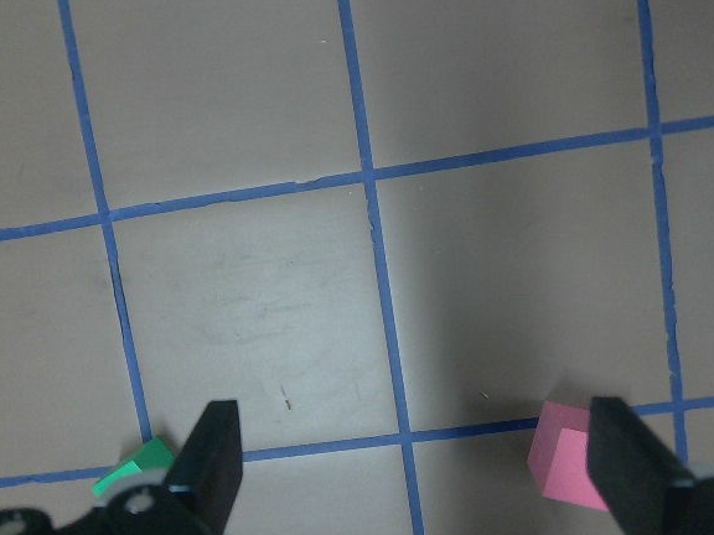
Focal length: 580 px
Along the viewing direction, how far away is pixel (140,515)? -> About 96 millimetres.
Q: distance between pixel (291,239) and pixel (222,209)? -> About 66 millimetres.
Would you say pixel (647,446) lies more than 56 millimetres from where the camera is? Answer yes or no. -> Yes.
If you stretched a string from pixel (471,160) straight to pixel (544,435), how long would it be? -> About 240 millimetres.
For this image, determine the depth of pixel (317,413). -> About 526 millimetres.
